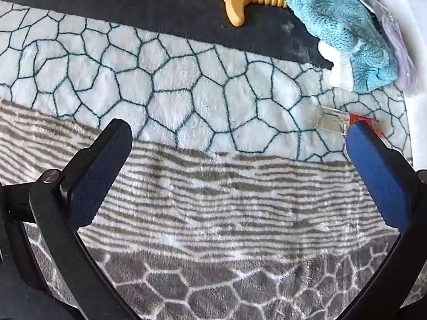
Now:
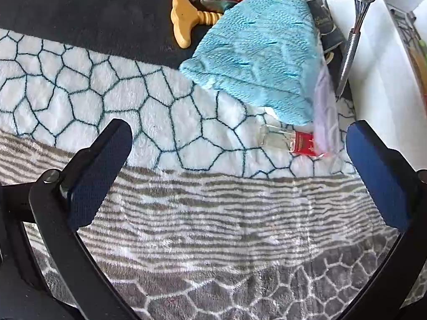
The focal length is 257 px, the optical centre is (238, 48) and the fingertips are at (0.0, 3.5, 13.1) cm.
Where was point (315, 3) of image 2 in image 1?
out of view
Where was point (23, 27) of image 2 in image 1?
[65, 7]
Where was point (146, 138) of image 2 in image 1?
[199, 118]
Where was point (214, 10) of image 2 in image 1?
out of view
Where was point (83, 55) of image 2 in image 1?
[130, 34]
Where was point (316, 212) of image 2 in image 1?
[366, 198]
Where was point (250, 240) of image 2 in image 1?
[301, 227]
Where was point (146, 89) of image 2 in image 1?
[199, 68]
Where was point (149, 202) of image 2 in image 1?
[200, 186]
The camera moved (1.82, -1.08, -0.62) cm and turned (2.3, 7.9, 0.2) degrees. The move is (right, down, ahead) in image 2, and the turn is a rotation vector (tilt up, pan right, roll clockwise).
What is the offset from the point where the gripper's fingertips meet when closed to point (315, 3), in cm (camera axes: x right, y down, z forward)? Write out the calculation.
Match in image 1: out of view, so can't triangulate
Depth: about 34.1 cm
Right of the camera: about 10.6 cm
Down from the camera: about -6.1 cm
Offset = (right, down, depth) - fingertips = (10.6, -6.1, 34.1) - (0.0, 3.5, 13.1) = (10.6, -9.6, 21.0) cm
Is that point where the fingertips would close? no
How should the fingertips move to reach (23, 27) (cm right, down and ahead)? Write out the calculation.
Match in image 1: (65, 7)
Lens distortion: too large to triangulate
Depth: about 18.2 cm
Right of the camera: about -20.6 cm
Down from the camera: about -2.0 cm
Offset = (right, down, depth) - fingertips = (-20.6, -2.0, 18.2) - (0.0, 3.5, 13.1) = (-20.6, -5.5, 5.1) cm
Is that point where the fingertips would close? no
